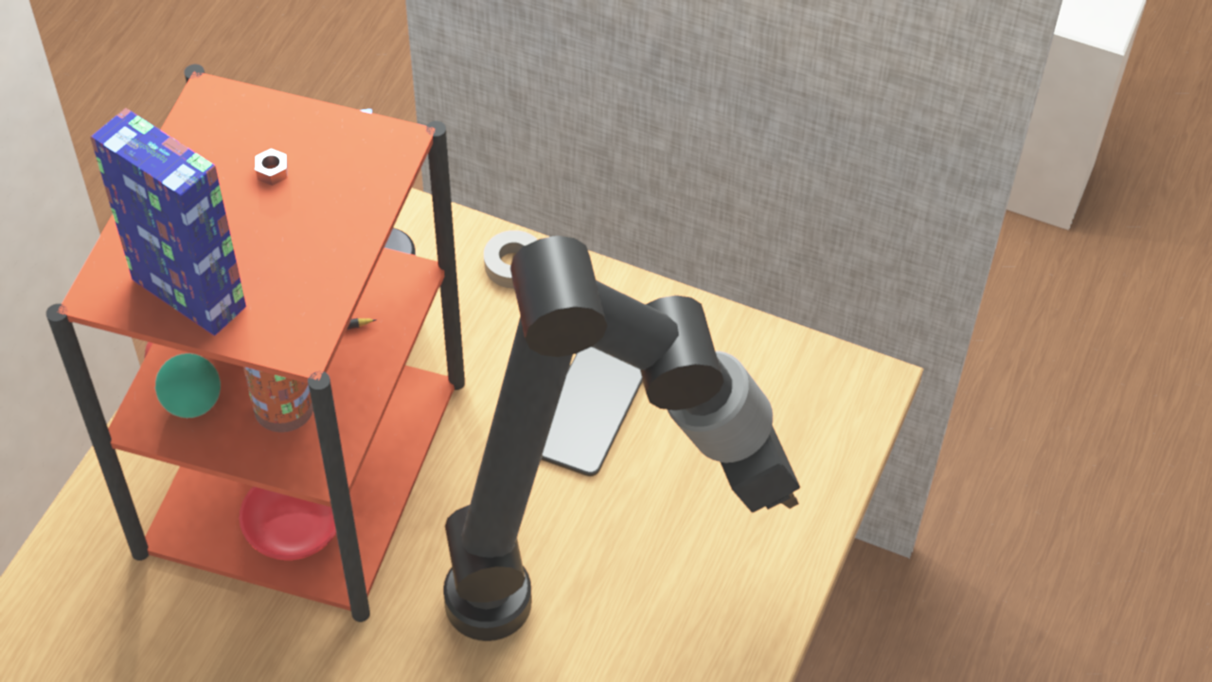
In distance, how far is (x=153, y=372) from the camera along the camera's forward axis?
1844 millimetres

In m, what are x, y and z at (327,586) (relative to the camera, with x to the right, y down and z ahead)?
(-0.266, 0.235, 1.934)

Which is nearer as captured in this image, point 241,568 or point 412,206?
point 241,568

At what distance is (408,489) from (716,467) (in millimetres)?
307

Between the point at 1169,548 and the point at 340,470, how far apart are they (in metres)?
1.63

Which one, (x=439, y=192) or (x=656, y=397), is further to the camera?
(x=439, y=192)

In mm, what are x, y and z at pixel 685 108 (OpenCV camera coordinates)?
(93, -273, 2380)

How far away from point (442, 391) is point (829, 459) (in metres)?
0.40

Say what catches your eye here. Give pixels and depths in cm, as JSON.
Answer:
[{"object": "bowl", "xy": [285, 525], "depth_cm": 196.8}, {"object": "ball", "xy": [187, 385], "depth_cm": 177.3}]

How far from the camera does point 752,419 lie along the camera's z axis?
5.559 ft

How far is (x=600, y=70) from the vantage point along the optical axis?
2391mm

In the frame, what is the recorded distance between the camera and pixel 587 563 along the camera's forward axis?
1.96 metres

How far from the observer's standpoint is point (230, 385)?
1836mm

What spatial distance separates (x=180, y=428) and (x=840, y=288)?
98.7 cm

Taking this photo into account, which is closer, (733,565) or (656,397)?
(656,397)

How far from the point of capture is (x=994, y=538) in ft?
9.69

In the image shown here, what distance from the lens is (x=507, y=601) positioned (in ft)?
6.23

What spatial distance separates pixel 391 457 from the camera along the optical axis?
2.02 metres
